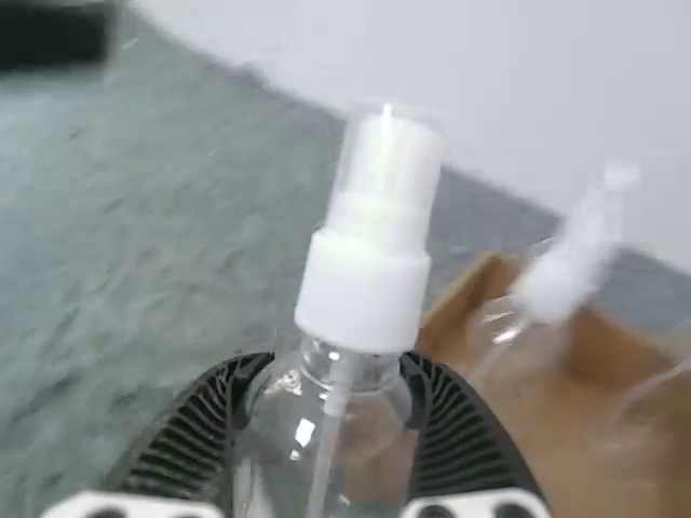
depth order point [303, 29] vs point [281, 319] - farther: Point [303, 29]
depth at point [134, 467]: 75 millimeters
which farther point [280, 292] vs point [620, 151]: Point [620, 151]
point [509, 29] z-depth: 392 millimeters
